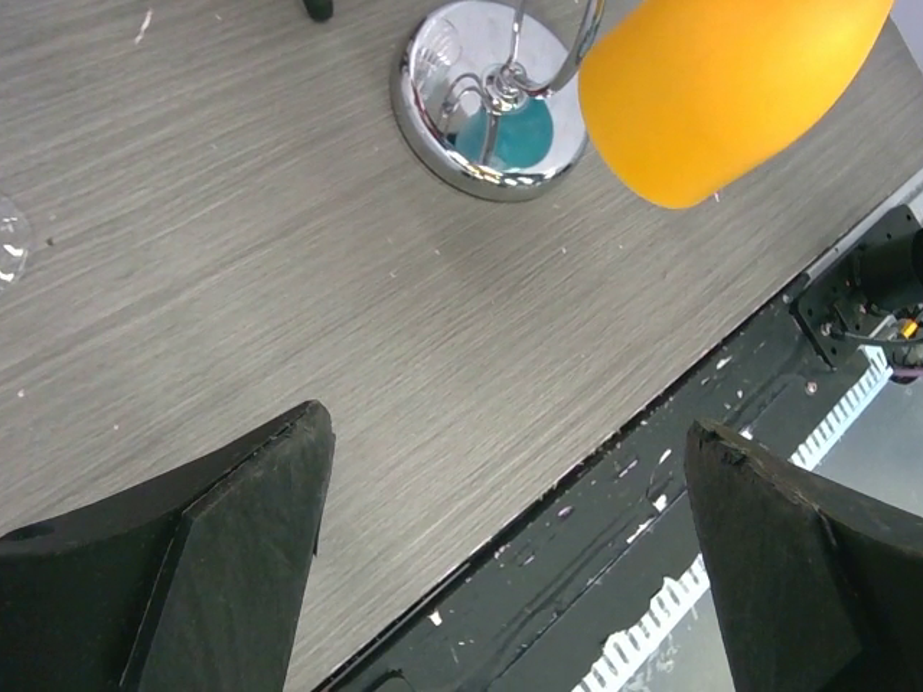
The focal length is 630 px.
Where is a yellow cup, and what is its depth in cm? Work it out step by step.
Pixel: (713, 78)
Edges: (581, 104), (831, 104)
Span in the image = 831 - 581 = 250 px
True span ≈ 9.1 cm
Distance from the camera = focal length · true span / span in the image = 630 · 9.1 / 250 = 22.9 cm
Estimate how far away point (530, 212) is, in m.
0.450
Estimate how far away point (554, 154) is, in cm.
44.4
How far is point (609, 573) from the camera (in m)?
0.425
